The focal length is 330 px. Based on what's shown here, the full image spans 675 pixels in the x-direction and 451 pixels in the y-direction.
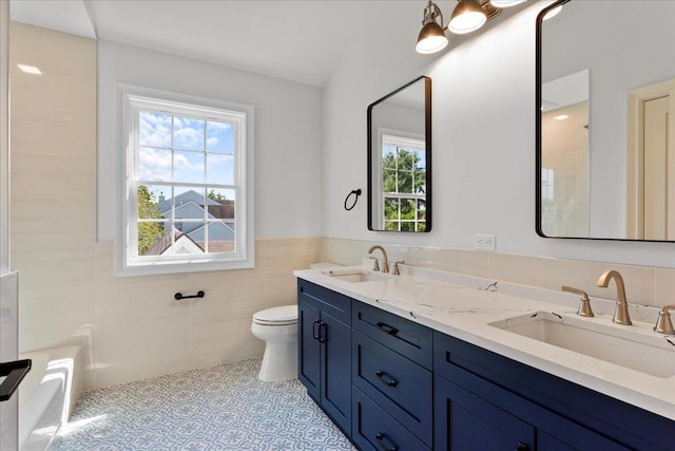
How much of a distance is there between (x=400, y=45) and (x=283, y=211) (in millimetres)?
1704

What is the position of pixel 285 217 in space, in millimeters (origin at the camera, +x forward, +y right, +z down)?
(3164, -502, -81)

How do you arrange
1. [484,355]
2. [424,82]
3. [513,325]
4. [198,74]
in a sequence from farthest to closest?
[198,74] > [424,82] > [513,325] > [484,355]

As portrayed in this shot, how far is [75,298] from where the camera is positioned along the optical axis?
2.38m

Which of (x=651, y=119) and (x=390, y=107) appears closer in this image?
(x=651, y=119)

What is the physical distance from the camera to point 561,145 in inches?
55.7

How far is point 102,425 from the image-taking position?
2033 mm

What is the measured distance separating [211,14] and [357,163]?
5.03 feet

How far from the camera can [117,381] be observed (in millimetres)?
2502

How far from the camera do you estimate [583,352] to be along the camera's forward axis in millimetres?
1198

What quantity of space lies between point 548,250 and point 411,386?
0.85 meters

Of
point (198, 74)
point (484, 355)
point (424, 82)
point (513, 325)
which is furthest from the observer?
point (198, 74)

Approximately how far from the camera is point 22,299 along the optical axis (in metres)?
2.23

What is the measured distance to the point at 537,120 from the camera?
1494mm

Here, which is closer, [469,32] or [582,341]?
[582,341]

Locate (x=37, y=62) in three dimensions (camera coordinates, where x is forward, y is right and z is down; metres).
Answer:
(2.27, -2.07, -1.12)

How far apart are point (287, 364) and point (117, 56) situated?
2.70m

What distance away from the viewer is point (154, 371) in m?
2.63

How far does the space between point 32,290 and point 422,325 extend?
103 inches

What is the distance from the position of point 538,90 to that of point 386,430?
5.53 feet

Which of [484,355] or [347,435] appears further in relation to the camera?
[347,435]

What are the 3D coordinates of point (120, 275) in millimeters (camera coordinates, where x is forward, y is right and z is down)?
(2504, -1650, 377)

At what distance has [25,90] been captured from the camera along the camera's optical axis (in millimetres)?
2234
